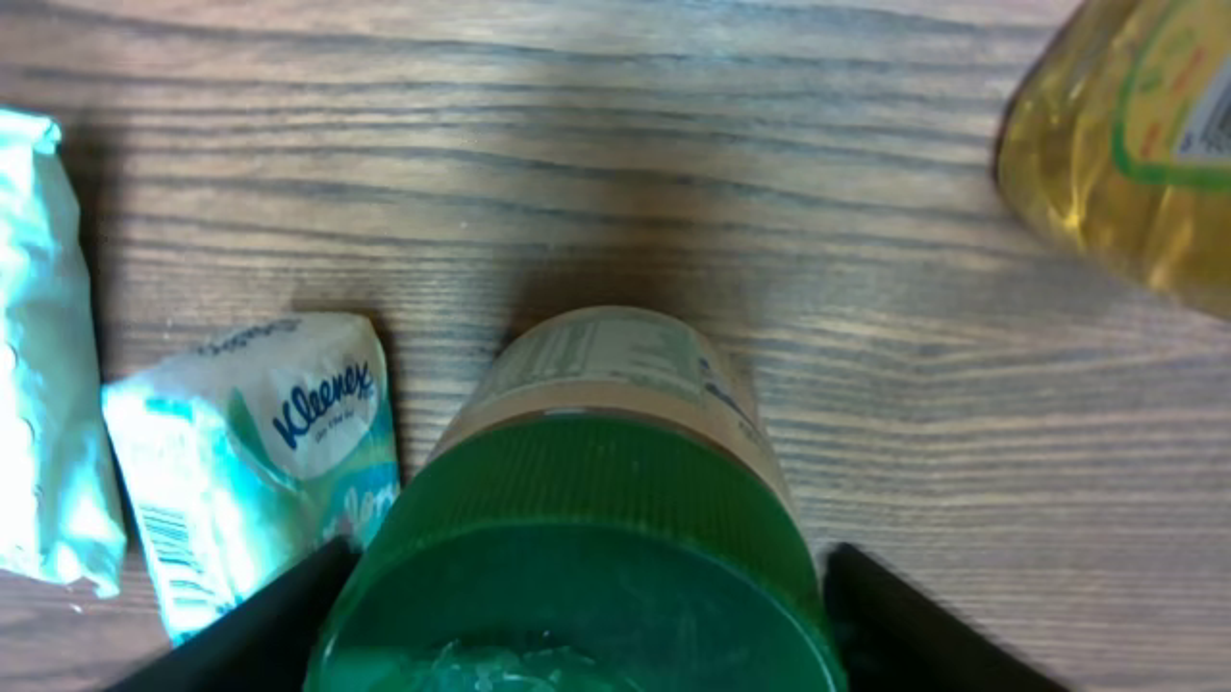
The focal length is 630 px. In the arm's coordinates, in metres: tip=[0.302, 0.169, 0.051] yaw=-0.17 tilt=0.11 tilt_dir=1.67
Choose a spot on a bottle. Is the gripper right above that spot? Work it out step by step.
Bottle: at (579, 579)
Spot straight below the gripper: (618, 410)
Gap right in the picture ≈ -0.002 m
Gap up in the picture ≈ 0.019 m (measured parallel to the ground, though from here the point appears below the landing spot)
Picture right, in the arm's axes = (cos(yaw), sin(yaw)) = (cos(-0.17), sin(-0.17)) = (0.986, -0.169)
Picture up, in the arm's axes = (-sin(yaw), cos(yaw)) = (0.169, 0.986)
Move = gap right × picture right + gap up × picture up = -0.002 × (0.986, -0.169) + 0.019 × (0.169, 0.986) = (0.001, 0.019) m
Target = tip + move = (0.302, 0.169) + (0.001, 0.019) = (0.303, 0.188) m
Distance to move = √(0.001² + 0.019²) = 0.019 m
Lined up (within 0.02 m)? 0.019 < 0.02, so yes
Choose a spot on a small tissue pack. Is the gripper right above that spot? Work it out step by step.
Small tissue pack: at (260, 462)
Spot straight below the gripper: (618, 410)
Gap right in the picture ≈ -0.061 m
Gap up in the picture ≈ 0.010 m (measured parallel to the ground, though from here the point appears below the landing spot)
Picture right, in the arm's axes = (cos(yaw), sin(yaw)) = (cos(-0.17), sin(-0.17)) = (0.986, -0.169)
Picture up, in the arm's axes = (-sin(yaw), cos(yaw)) = (0.169, 0.986)
Move = gap right × picture right + gap up × picture up = -0.061 × (0.986, -0.169) + 0.010 × (0.169, 0.986) = (-0.058, 0.020) m
Target = tip + move = (0.302, 0.169) + (-0.058, 0.020) = (0.244, 0.189) m
Distance to move = √((-0.058)² + 0.020²) = 0.061 m
Lined up (within 0.02 m)? 0.061 ≥ 0.02, so no
